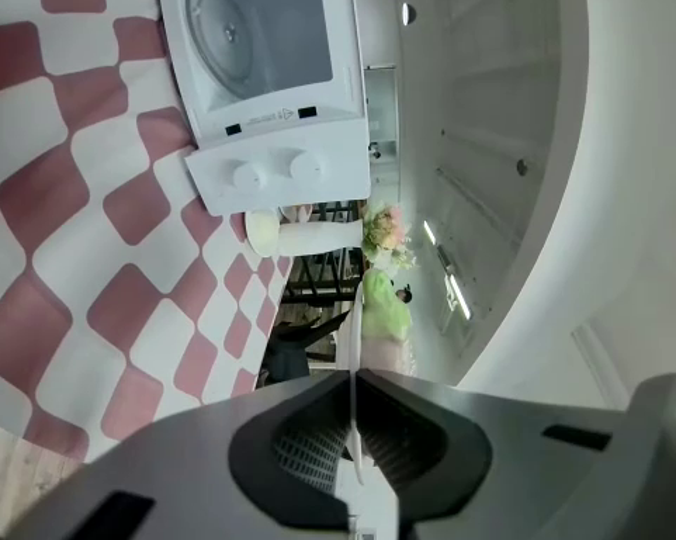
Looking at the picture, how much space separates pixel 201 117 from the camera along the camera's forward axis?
0.22 metres

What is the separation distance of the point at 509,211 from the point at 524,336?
182.4 centimetres

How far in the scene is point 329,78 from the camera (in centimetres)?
19.6

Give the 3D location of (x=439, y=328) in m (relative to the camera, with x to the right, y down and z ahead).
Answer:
(2.477, 1.452, 4.813)

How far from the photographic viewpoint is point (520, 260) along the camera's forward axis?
1290 millimetres

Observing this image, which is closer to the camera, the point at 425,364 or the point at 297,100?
the point at 297,100

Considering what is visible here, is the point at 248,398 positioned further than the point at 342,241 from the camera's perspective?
No

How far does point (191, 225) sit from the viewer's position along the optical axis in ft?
0.88

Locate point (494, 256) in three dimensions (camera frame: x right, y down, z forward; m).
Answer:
(2.577, -0.208, 3.009)

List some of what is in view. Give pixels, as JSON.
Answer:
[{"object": "microwave", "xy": [266, 27]}]

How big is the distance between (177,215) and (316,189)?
0.632ft

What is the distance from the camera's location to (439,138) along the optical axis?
4.15 metres

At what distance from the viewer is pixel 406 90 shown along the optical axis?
358.6 cm

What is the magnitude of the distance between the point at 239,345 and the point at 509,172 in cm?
359.2

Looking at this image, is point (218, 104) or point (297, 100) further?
point (218, 104)

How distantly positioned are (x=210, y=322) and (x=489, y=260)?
13.062ft

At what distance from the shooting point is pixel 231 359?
1.110 feet

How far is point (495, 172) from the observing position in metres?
2.63
